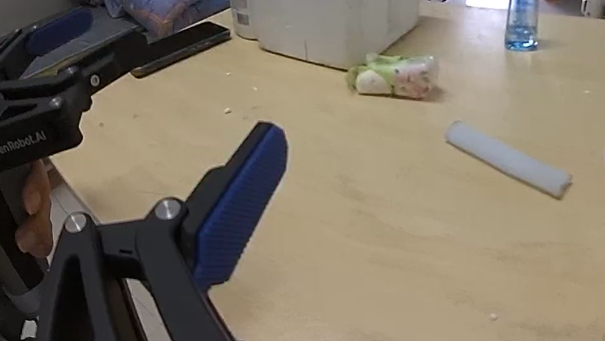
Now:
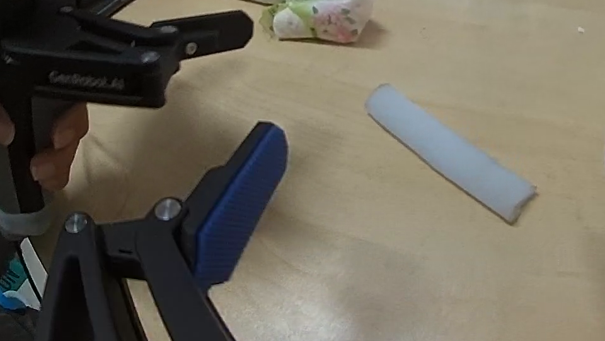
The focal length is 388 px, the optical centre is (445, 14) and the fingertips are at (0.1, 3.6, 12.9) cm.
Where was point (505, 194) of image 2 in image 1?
[553, 180]
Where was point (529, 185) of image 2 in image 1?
[569, 175]
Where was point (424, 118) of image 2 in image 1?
[492, 142]
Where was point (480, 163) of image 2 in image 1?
[535, 165]
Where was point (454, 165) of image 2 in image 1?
[517, 168]
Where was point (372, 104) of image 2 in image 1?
[450, 134]
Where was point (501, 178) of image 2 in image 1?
[550, 172]
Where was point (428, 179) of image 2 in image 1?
[498, 178]
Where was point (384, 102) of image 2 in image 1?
[459, 132]
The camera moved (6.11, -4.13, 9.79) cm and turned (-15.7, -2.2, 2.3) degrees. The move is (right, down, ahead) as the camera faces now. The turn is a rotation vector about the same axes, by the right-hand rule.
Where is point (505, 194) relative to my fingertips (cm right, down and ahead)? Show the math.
Same point in image 1: (553, 180)
Lens distortion: noticeable, but triangulation still works here
With the camera's turn undone = (553, 180) rotated by (15.7, 2.2, -2.3) degrees = (565, 62)
Parallax in y = 62 - 194 = -132 px
Pixels from centre = 62 - 14 = 48 px
Depth = (focal length * move down - pixels from centre * move ahead) / parallax = (388 * (-4.13) - 48 * 9.79) / (-132) = (-1602.44 - 469.92) / (-132) = -2072.36 / (-132) = 15.7 cm
Right of the camera ~ 2.6 cm
Down from the camera ~ 7.9 cm
From the fingertips = (right, down, depth) - fingertips = (2.6, 7.9, 15.7) - (0.1, 3.6, 12.9) = (2.5, 4.3, 2.8) cm
If I closed now, would that point be between the fingertips? no
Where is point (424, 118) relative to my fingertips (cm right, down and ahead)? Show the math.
Same point in image 1: (492, 142)
Lens distortion: small
With the camera's turn undone = (492, 142) rotated by (15.7, 2.2, -2.3) degrees = (507, 30)
Parallax in y = 30 - 118 = -88 px
Pixels from centre = 30 - 14 = 16 px
Depth = (focal length * move down - pixels from centre * move ahead) / parallax = (388 * (-4.13) - 16 * 9.79) / (-88) = (-1602.44 - 156.64) / (-88) = -1759.08 / (-88) = 20.0 cm
Right of the camera = (x - centre x) * depth / focal length = (424 - 445) * 20.0 / 388 = -1.1 cm
Down from the camera = (y - centre y) * depth / focal length = (118 - 14) * 20.0 / 388 = 5.4 cm
From the fingertips = (right, down, depth) - fingertips = (-1.1, 5.4, 20.0) - (0.1, 3.6, 12.9) = (-1.2, 1.8, 7.1) cm
If I closed now, would that point be between the fingertips? no
